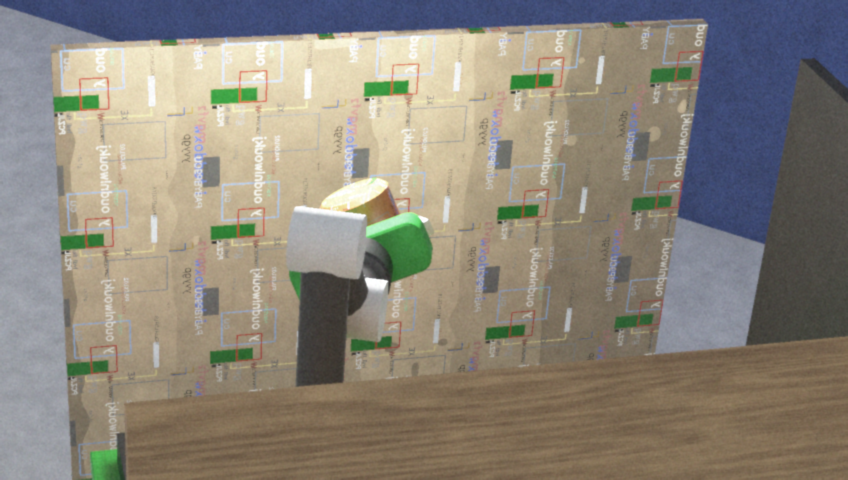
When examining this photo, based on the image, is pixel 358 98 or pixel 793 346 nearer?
pixel 793 346

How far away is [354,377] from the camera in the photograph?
2.60 m

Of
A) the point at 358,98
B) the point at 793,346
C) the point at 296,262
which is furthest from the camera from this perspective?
the point at 358,98

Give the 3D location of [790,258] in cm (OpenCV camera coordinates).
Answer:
(47.9, 2.4, 219.6)

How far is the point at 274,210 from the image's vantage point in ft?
7.94

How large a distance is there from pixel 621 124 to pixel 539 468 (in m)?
1.17

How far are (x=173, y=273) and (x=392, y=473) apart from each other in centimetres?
112.7

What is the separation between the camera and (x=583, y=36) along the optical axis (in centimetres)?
240.2

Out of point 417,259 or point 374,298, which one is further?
point 417,259

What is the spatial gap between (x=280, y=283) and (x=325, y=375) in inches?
33.50

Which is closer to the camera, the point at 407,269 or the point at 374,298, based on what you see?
the point at 374,298

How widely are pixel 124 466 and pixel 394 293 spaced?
62.0cm

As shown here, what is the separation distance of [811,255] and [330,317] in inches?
30.92

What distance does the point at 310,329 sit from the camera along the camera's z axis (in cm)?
162.4

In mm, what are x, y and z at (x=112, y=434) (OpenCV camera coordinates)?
(-472, 295, 2545)

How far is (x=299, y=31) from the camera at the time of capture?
4.78 m

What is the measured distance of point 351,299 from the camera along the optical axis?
5.403 ft

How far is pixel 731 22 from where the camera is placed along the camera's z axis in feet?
13.47

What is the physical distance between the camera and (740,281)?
163.15 inches

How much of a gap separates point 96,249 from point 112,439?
1.103 ft

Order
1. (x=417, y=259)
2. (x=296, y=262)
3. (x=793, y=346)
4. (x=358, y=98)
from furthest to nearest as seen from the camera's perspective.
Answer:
1. (x=358, y=98)
2. (x=417, y=259)
3. (x=296, y=262)
4. (x=793, y=346)

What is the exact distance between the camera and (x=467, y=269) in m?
2.56

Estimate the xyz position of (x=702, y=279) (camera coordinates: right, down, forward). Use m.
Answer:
(0.687, 0.097, 4.140)
